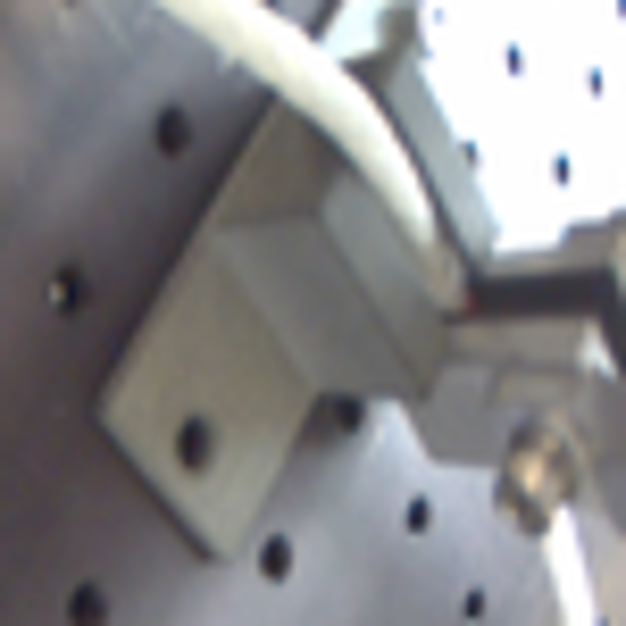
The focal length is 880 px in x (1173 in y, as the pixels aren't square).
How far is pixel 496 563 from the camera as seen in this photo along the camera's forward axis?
0.186 m

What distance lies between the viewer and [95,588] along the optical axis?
0.126m

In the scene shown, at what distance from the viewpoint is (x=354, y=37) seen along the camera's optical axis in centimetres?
15.3

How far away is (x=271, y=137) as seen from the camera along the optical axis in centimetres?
13.9

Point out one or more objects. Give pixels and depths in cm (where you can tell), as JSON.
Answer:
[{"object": "grey fixture", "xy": [262, 338], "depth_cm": 13.9}, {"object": "cable", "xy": [246, 20]}]

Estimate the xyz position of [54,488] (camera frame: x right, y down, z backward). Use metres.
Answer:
(-0.037, 0.019, -0.120)

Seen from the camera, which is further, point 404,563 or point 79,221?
point 404,563

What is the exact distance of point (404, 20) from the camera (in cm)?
15.9

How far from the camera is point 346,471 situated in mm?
156

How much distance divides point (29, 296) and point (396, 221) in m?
0.051

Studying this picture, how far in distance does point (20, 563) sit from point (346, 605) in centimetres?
6.3

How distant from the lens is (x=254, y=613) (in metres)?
0.143

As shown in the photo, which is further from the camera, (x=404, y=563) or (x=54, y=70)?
(x=404, y=563)

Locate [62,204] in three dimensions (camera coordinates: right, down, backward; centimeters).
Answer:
(-3.5, -1.2, -12.1)

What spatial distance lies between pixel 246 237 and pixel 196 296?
0.035 ft

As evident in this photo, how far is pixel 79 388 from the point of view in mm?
123

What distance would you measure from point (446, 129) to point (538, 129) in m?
0.072

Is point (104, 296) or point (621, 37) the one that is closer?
point (104, 296)
